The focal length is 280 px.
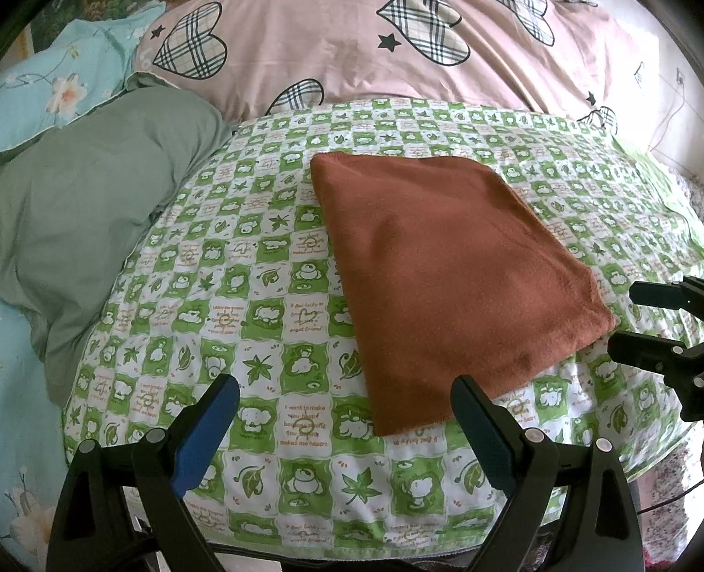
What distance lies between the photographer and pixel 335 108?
1.664 ft

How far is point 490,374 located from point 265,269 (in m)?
0.241

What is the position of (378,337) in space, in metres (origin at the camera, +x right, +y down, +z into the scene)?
(0.019, 0.038, 0.202)

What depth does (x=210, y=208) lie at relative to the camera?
383 mm

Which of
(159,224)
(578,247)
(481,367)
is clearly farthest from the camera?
(159,224)

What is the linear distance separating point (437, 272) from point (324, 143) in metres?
0.342

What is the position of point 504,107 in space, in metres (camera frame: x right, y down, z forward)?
(0.372, -0.436, 0.501)

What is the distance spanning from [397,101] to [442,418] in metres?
0.594

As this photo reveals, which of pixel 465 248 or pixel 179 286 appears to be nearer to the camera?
pixel 465 248

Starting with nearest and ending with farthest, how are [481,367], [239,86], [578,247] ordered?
[481,367] → [578,247] → [239,86]

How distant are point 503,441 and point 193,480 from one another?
9.6 cm

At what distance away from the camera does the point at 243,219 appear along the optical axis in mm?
353

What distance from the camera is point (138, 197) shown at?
1.100ft

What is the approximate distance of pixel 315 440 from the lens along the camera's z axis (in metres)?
0.181

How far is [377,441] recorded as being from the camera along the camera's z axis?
0.577 feet

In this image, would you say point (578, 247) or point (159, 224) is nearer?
point (578, 247)

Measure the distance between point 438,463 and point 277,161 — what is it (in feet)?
1.517

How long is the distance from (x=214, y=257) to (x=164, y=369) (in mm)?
149

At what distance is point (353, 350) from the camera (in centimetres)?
22.9

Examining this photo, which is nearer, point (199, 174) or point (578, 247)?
point (578, 247)

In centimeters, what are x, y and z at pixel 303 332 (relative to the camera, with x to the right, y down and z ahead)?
(-4.3, 4.1, 24.2)

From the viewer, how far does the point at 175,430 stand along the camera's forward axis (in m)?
0.066

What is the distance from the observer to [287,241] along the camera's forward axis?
12.54 inches
